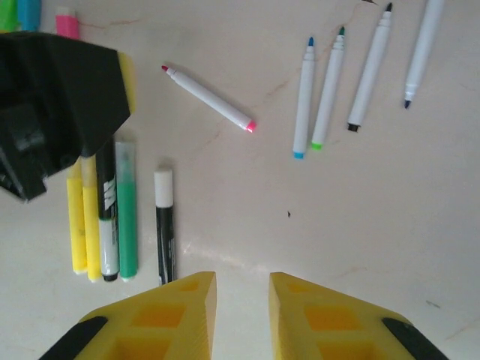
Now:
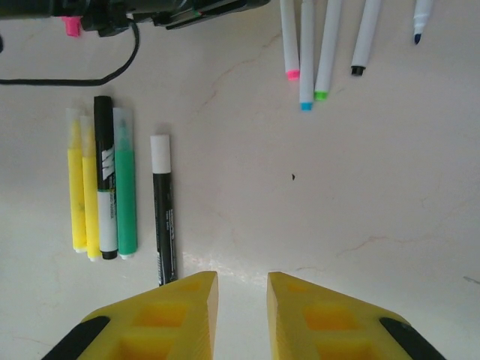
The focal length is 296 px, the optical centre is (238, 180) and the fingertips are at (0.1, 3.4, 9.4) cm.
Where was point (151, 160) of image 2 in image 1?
[155, 194]
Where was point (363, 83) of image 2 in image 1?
[357, 138]
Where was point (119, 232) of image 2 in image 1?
[121, 257]
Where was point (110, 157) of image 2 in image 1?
[112, 187]
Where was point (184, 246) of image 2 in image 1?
[185, 272]
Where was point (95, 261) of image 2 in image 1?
[96, 282]
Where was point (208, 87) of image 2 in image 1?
[211, 128]
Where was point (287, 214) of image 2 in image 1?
[282, 246]
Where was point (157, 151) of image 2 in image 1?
[160, 187]
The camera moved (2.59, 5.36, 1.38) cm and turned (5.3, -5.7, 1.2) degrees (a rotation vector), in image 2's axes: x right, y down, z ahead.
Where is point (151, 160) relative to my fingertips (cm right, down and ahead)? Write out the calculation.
Same point in image 1: (155, 194)
Lens distortion: small
With the camera's turn undone = (155, 194) rotated by (-5.3, 5.7, -1.2) degrees = (186, 222)
Shift in y = 222 − 160 = 62 px
Pixels from centre = 222 − 180 = 42 px
Depth = (focal length × move down − pixels from centre × move ahead) ÷ shift = (296 × 5.36 − 42 × 1.38) ÷ 62 = (1586.56 − 57.96) ÷ 62 = 1528.6 ÷ 62 = 24.7 cm
Right of the camera = (x − centre x) × depth ÷ focal length = (151 − 238) × 24.7 ÷ 296 = -7.3 cm
Down from the camera = (y − centre y) × depth ÷ focal length = (160 − 180) × 24.7 ÷ 296 = -1.7 cm
Offset = (right, down, depth) − fingertips = (-7.3, -1.7, 24.7) − (0.1, 3.4, 9.4) = (-7.4, -5.1, 15.3) cm
Between the fingers? no
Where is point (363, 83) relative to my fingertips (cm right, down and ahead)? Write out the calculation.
Same point in image 1: (357, 138)
Lens distortion: small
With the camera's turn undone = (357, 138) rotated by (-5.3, 5.7, -1.2) degrees = (391, 161)
Shift in y = 161 − 83 = 78 px
Pixels from centre = 161 − 180 = -19 px
Depth = (focal length × move down − pixels from centre × move ahead) ÷ shift = (296 × 5.36 − (-19) × 1.38) ÷ 78 = (1586.56 − (-26.22)) ÷ 78 = 1612.78 ÷ 78 = 20.7 cm
Right of the camera = (x − centre x) × depth ÷ focal length = (363 − 238) × 20.7 ÷ 296 = 8.7 cm
Down from the camera = (y − centre y) × depth ÷ focal length = (83 − 180) × 20.7 ÷ 296 = -6.8 cm
Offset = (right, down, depth) − fingertips = (8.7, -6.8, 20.7) − (0.1, 3.4, 9.4) = (8.6, -10.2, 11.3) cm
Between the fingers? no
